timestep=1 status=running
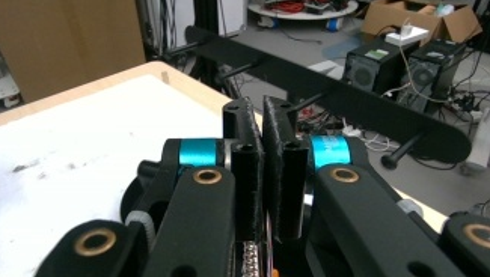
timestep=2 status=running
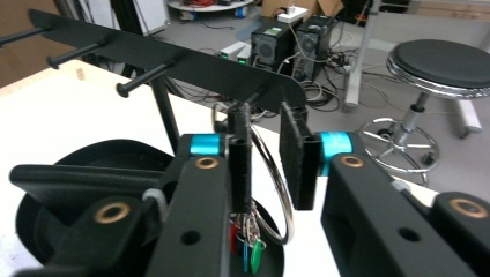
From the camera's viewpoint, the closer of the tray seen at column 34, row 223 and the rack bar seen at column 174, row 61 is the rack bar.
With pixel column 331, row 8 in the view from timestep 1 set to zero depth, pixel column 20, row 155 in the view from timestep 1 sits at -2.30 m.
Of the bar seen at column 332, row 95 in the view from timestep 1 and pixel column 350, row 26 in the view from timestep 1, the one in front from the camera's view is the bar seen at column 332, row 95 in the view from timestep 1.
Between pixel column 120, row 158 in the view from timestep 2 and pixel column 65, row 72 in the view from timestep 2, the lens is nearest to pixel column 120, row 158 in the view from timestep 2.
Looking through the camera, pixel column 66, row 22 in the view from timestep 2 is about 0.19 m away.
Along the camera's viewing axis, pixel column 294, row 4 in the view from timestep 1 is 2.74 m out.
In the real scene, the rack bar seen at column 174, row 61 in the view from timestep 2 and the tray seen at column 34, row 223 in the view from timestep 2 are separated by 0.26 m, point to point.
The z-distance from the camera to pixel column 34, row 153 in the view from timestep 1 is 0.46 m.
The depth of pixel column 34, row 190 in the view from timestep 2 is 0.22 m.
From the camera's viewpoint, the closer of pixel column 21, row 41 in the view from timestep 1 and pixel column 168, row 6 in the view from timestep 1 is pixel column 168, row 6 in the view from timestep 1.
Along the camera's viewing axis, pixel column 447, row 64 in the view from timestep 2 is 0.76 m out.
